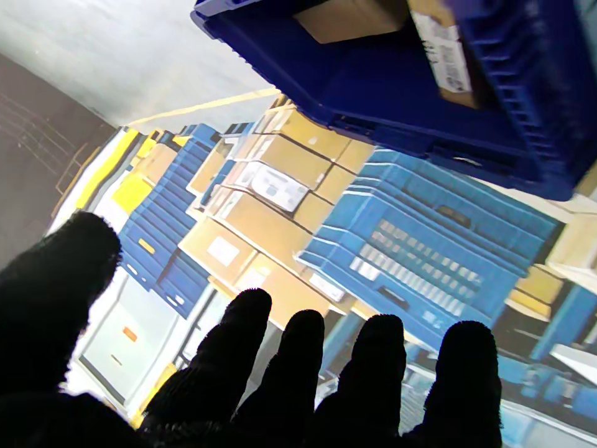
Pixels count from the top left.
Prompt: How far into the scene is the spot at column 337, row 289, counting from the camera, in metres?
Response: It's 0.369m away.

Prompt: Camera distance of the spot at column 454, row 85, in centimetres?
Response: Depth: 24.1cm.

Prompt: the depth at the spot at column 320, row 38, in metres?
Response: Depth: 0.358m.

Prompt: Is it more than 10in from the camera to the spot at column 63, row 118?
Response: yep

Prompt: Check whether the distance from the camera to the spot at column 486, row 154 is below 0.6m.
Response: yep

